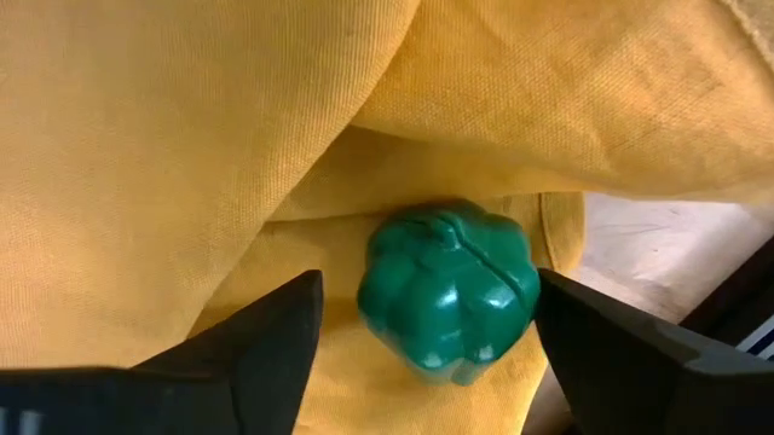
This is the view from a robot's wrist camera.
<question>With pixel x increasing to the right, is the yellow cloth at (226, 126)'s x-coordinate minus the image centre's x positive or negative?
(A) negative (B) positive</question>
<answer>(A)</answer>
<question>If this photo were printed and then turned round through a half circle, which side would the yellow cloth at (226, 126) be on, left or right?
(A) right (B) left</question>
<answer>(A)</answer>
